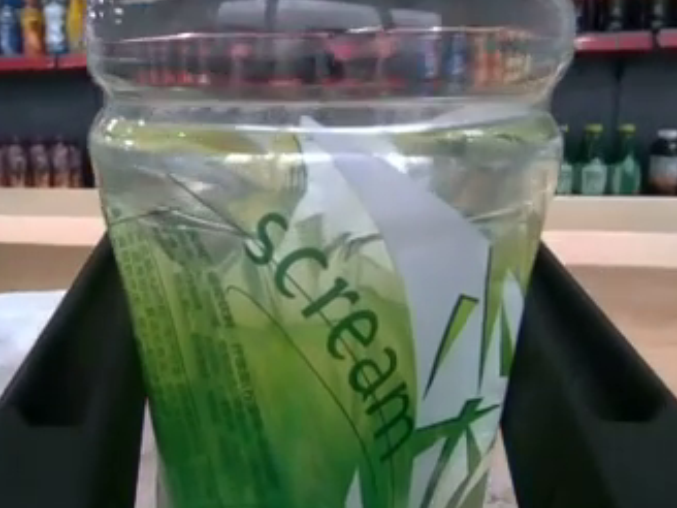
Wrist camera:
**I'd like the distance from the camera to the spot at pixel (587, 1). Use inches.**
71.4

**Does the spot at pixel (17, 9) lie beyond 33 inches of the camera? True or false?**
true

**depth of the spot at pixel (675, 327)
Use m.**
0.507

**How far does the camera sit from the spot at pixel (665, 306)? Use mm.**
503

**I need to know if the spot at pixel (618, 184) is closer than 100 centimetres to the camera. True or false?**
false

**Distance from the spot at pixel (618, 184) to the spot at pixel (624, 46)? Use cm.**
35.1

